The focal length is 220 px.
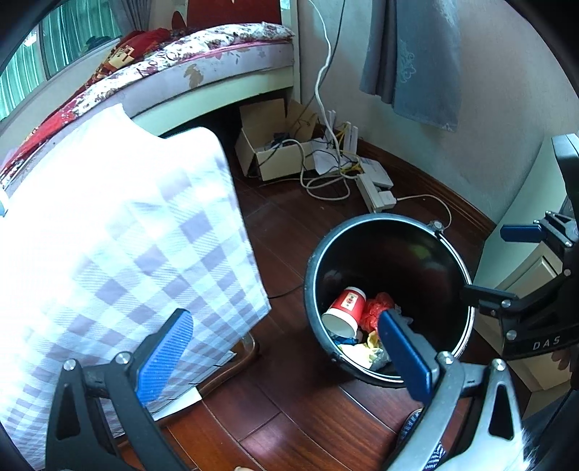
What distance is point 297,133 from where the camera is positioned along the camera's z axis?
76.7cm

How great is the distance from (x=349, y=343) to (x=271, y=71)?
89.2 cm

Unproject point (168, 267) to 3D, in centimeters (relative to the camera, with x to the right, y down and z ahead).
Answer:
(-6.1, 1.1, 10.7)

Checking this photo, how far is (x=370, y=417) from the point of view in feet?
1.05

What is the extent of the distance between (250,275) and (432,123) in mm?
525

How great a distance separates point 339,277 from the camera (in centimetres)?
39.5

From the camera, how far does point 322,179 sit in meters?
0.73

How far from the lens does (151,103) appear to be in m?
0.45

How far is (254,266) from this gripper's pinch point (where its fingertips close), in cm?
5.0

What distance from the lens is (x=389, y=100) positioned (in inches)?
17.77

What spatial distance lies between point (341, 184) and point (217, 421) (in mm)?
749

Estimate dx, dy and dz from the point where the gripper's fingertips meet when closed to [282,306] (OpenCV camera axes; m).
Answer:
(0.000, 0.098, 0.357)

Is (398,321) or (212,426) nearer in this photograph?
(398,321)

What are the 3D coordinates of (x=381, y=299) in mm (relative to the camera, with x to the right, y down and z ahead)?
(186, 99, 381)

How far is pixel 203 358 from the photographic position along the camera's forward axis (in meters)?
0.20

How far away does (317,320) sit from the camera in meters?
0.22

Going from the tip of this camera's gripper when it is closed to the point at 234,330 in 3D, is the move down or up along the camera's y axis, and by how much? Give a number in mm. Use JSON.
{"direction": "down", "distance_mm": 50}

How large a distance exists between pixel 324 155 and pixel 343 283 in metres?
0.52

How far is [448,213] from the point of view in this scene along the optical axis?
600mm

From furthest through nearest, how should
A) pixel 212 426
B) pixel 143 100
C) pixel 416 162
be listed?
pixel 416 162 > pixel 143 100 > pixel 212 426

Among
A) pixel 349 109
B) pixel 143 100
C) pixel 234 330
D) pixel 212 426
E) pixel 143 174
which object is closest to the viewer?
pixel 143 174

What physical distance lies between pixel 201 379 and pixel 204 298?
0.20m

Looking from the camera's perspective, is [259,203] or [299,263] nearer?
[299,263]

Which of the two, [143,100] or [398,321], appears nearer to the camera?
[398,321]

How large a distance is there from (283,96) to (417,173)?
24.86 inches

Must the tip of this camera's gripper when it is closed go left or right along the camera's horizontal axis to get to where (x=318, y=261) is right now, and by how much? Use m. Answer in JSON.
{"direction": "right", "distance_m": 0.043}

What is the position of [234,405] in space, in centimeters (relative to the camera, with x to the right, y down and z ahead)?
(-9.7, 32.0, 35.7)
